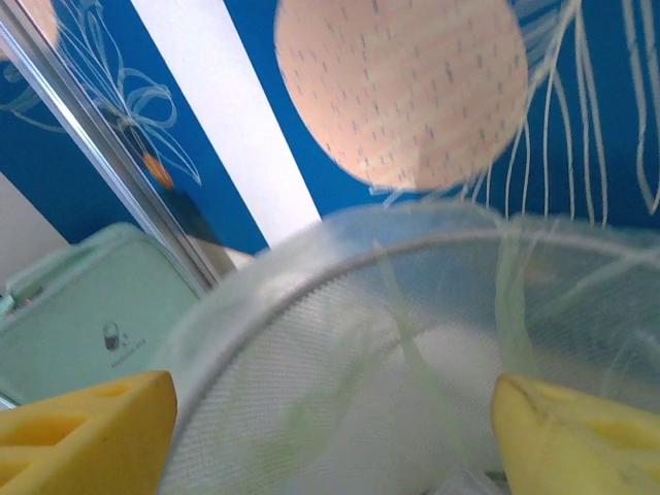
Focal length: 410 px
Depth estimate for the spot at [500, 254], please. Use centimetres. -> Looks like 21.4 centimetres.
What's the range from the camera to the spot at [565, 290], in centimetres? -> Approximately 20.3 centimetres.
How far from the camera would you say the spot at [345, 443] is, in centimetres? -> Depth: 28.3 centimetres.
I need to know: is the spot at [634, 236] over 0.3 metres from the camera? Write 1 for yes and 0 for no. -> 0
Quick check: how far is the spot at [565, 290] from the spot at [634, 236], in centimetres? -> roughly 3.9 centimetres
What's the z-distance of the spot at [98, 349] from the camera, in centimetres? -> About 53.5 centimetres from the camera.
